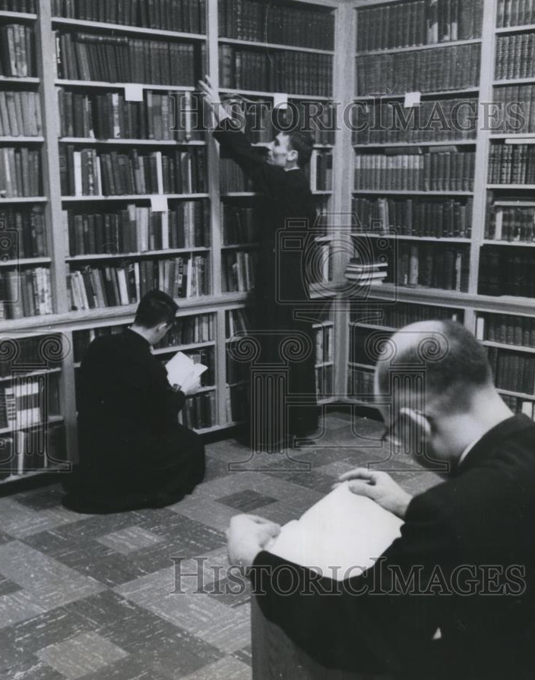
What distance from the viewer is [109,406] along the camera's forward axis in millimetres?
4041

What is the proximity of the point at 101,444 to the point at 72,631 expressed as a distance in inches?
47.4

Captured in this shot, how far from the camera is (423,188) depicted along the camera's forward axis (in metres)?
4.82

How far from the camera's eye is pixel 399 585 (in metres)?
2.17

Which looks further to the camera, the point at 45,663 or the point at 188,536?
the point at 188,536

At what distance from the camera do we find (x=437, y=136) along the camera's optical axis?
15.4 ft

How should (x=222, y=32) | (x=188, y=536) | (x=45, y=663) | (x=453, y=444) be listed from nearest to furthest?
1. (x=453, y=444)
2. (x=45, y=663)
3. (x=188, y=536)
4. (x=222, y=32)

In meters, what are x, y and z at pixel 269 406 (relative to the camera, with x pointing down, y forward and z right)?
(0.41, 4.99, 0.01)

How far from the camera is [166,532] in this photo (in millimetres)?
3747

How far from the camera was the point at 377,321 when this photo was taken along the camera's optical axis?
5.32 meters

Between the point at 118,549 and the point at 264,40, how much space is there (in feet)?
9.39

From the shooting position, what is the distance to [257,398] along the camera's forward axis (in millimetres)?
5026

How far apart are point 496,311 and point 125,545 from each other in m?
2.37

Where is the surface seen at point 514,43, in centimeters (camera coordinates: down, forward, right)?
(-154, 426, 128)

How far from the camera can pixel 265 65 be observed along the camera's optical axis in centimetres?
462

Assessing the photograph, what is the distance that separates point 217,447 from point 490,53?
266 cm

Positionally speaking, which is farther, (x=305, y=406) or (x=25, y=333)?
(x=305, y=406)

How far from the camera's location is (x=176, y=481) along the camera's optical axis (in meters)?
4.14

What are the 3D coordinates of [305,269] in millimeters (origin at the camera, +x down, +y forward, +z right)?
(-430, 4971, 229)

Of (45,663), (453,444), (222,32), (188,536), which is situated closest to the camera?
(453,444)

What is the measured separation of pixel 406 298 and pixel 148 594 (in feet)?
8.10

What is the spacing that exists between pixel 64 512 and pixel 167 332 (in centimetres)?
117

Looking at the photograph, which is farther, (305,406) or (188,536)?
(305,406)
